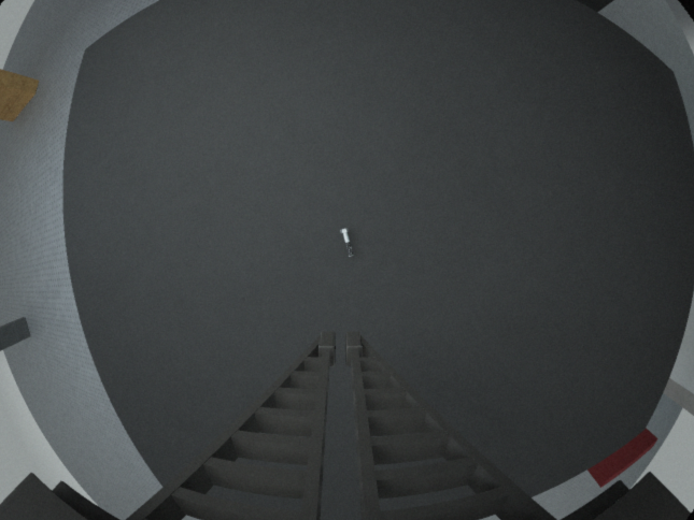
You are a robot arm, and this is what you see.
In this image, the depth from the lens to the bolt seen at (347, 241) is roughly 17.0 centimetres.
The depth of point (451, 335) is 18.2 centimetres.
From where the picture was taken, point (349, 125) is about 16.2 centimetres away.
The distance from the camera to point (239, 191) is 17.0 centimetres.
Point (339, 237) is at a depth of 17.3 centimetres.
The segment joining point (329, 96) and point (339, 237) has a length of 9.9 centimetres.
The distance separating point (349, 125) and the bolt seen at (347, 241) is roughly 7.8 centimetres.
